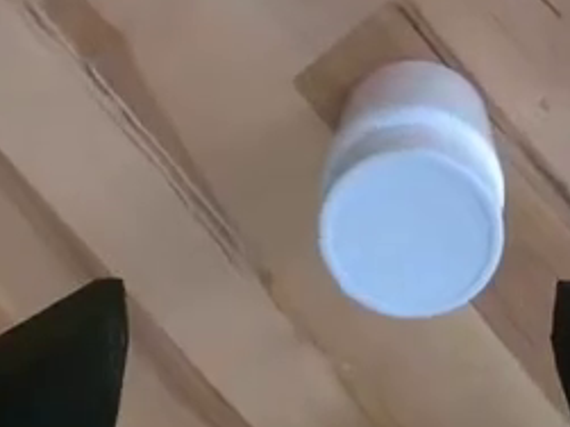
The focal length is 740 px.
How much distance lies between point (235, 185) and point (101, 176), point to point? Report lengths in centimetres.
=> 4.3 cm
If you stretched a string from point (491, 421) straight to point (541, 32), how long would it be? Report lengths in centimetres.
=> 12.3 cm
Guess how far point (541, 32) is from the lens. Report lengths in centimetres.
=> 19.0 cm
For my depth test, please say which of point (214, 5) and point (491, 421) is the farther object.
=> Point (491, 421)
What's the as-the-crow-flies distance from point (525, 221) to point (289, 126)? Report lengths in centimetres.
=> 7.3 cm
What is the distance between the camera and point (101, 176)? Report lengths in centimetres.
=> 23.0 cm
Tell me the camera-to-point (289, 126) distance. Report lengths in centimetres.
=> 21.2 cm
